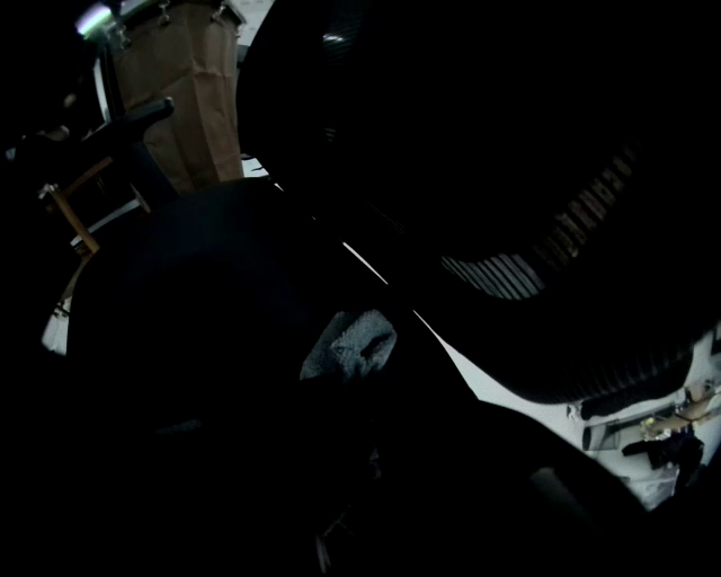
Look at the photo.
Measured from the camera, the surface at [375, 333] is 11.5 cm away.
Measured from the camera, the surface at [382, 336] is 11.8 cm away.
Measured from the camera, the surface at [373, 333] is 11.5 cm away.
